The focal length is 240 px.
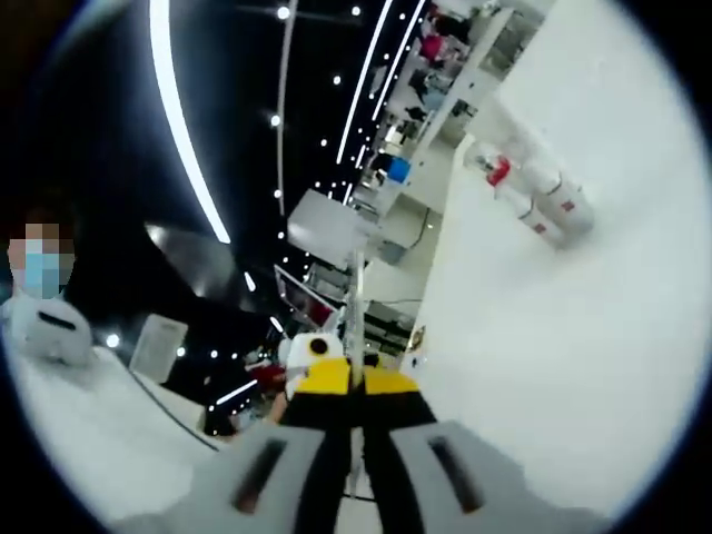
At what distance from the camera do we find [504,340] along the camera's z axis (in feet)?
0.773

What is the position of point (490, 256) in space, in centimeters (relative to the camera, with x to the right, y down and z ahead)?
(22.3, -1.3, 34.8)

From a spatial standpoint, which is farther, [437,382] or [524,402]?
[437,382]

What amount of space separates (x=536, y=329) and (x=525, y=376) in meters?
0.054

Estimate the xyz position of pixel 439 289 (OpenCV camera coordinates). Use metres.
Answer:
(0.171, 0.053, 0.462)

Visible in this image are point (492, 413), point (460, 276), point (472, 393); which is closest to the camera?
point (492, 413)

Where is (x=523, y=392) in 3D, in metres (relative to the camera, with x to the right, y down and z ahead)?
(0.171, 0.132, 0.167)

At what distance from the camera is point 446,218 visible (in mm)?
610

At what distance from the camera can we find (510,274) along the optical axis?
0.282 metres

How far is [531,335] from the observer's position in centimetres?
19.9

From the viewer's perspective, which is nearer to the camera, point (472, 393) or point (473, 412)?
point (473, 412)

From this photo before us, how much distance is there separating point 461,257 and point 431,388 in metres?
0.262

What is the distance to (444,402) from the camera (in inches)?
10.63

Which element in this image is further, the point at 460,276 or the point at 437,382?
the point at 460,276

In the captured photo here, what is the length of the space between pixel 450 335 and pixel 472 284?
94 millimetres

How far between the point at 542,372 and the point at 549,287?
0.099 m

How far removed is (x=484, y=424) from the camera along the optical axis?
18.6cm

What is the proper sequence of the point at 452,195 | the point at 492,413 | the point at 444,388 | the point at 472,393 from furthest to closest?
1. the point at 452,195
2. the point at 444,388
3. the point at 472,393
4. the point at 492,413

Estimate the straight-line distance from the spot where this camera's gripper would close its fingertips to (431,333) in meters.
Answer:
0.313

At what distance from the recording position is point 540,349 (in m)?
0.177

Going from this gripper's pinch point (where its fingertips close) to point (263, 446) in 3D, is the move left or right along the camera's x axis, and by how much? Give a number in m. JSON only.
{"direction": "left", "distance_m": 0.041}

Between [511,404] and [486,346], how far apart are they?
0.096m

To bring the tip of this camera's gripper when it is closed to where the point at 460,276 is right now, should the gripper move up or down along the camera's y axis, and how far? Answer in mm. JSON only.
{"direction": "up", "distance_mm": 32}

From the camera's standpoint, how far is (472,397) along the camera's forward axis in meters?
0.230

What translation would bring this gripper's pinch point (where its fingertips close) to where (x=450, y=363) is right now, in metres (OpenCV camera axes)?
(0.129, 0.095, 0.184)

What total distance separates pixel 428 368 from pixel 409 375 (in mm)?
55

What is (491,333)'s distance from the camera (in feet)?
0.871
